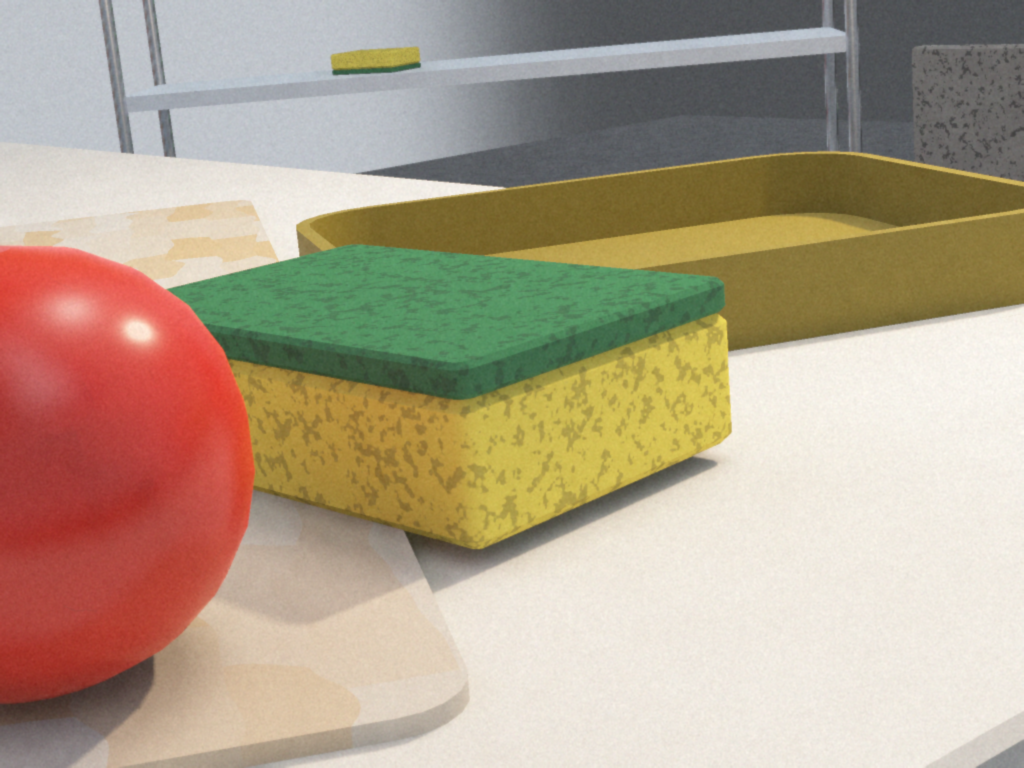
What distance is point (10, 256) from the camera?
0.21 m

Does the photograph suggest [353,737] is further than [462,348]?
No

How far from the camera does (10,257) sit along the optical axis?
20.6 centimetres

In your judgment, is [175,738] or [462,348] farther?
[462,348]

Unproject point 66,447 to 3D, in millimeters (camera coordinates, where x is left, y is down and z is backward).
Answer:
(52, 7, -189)

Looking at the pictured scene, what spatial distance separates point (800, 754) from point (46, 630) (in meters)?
0.09

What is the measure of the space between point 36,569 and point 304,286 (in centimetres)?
13.7

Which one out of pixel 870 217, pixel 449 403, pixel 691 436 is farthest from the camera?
pixel 870 217

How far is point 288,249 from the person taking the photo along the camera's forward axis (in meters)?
0.57

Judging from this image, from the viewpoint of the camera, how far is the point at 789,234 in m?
0.50

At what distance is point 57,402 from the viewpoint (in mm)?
190

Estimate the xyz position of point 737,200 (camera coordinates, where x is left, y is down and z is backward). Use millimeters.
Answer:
(-73, -60, -528)

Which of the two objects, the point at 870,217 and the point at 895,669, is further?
the point at 870,217

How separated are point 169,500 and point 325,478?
0.260 ft

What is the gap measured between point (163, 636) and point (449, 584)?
5.5 centimetres

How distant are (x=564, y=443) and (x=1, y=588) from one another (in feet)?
0.34

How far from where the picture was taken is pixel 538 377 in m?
0.26

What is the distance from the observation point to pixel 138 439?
0.638 feet

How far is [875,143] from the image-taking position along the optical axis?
17.379 feet

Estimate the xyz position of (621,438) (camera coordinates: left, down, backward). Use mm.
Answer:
(-19, 9, -275)

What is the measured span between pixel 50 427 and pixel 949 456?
0.17 m

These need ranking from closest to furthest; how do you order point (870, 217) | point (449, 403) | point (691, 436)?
1. point (449, 403)
2. point (691, 436)
3. point (870, 217)

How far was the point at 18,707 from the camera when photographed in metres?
0.21
